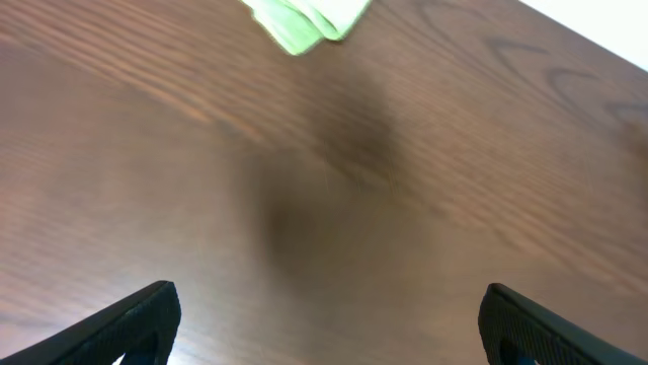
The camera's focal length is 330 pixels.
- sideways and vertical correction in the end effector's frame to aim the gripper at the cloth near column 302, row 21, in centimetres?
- 2.4 centimetres to the left and 7.3 centimetres up
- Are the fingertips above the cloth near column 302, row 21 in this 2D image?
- no
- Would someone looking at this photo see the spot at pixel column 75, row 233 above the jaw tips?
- yes
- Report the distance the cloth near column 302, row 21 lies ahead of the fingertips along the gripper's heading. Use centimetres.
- 29.8 centimetres
